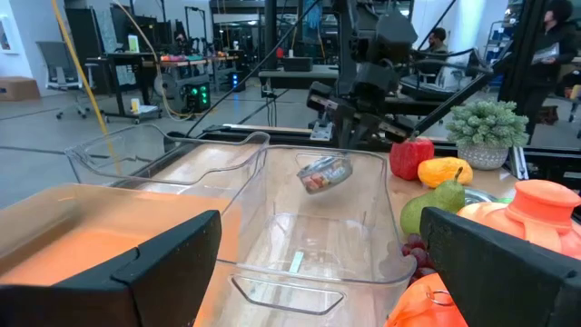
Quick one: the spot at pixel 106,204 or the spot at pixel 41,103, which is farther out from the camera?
the spot at pixel 41,103
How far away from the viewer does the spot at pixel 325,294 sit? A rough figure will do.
30 cm
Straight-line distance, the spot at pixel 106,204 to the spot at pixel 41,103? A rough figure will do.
528 cm
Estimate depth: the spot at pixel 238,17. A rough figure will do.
422 cm
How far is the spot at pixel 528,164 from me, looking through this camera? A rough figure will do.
66 cm
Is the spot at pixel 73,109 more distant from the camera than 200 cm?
yes
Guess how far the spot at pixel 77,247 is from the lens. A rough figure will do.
36 cm
